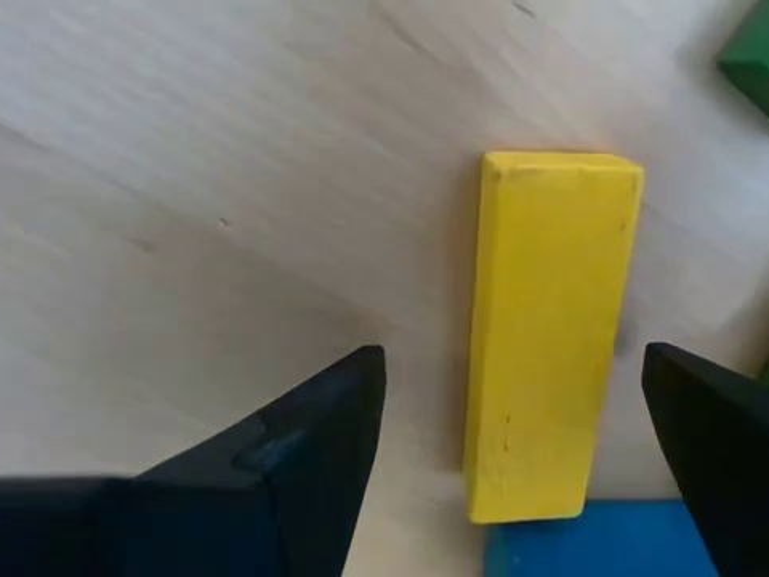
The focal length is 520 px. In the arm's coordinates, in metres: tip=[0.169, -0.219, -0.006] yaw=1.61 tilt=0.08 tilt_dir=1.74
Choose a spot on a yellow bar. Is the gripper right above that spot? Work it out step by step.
Yellow bar: at (547, 329)
Going straight down, the gripper lands at: (507, 372)
Gap right in the picture ≈ 0.005 m
Gap up in the picture ≈ 0.015 m
Picture right, in the arm's axes = (cos(yaw), sin(yaw)) = (cos(1.61), sin(1.61)) = (-0.039, 0.999)
Picture up, in the arm's axes = (-sin(yaw), cos(yaw)) = (-0.999, -0.039)
Move = gap right × picture right + gap up × picture up = 0.005 × (-0.039, 0.999) + 0.015 × (-0.999, -0.039) = (-0.015, 0.004) m
Goal = tip + move = (0.169, -0.219) + (-0.015, 0.004) = (0.154, -0.215) m
Length of the move = √((-0.015)² + 0.004²) = 0.016 m
Lined up (within 0.02 m)? 0.016 < 0.02, so yes
